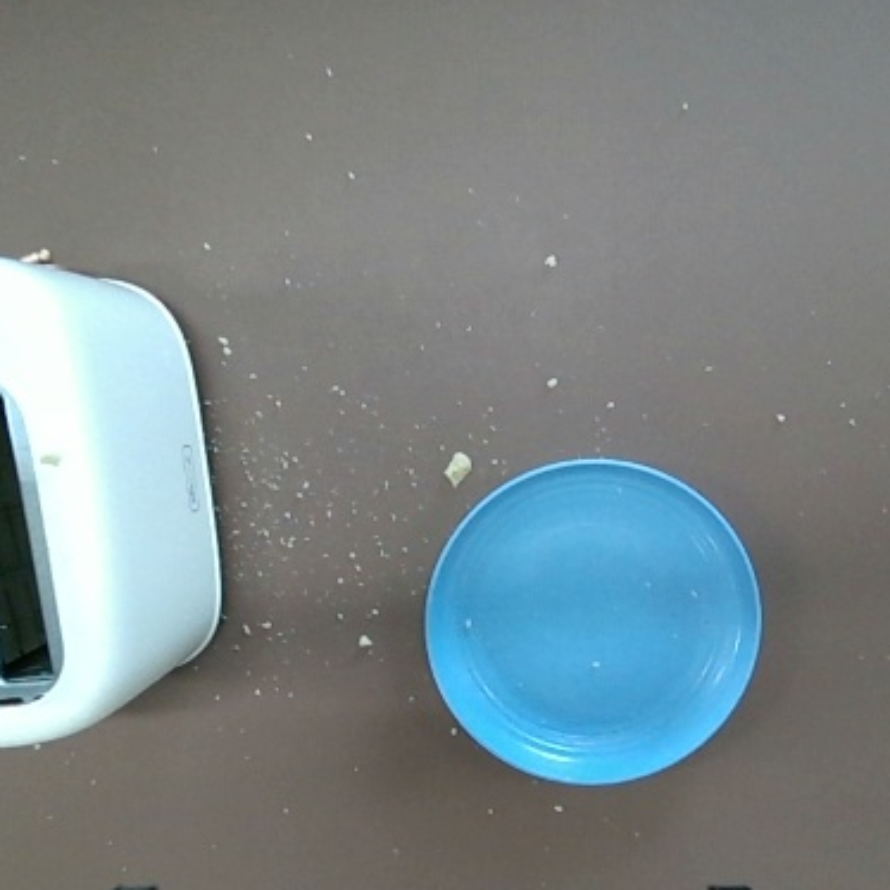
> Splitting the image down the middle, would the right piece hold less or more of the toaster than the left piece?
less
> If the robot kept only the left half of the image, would the part of the blue plate at (x=591, y=608) still be visible?
no
